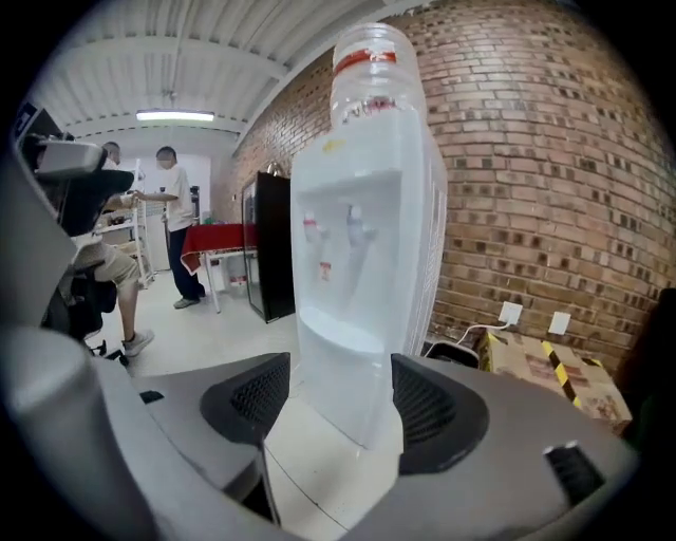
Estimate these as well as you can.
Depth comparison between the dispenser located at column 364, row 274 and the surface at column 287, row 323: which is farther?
surface at column 287, row 323
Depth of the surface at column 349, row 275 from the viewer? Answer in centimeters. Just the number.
29.0
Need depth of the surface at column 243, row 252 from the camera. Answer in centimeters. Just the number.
122.4
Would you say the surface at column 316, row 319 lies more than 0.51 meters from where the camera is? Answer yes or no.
no
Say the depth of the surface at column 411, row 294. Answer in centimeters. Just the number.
20.3
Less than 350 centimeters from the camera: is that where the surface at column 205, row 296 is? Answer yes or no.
yes
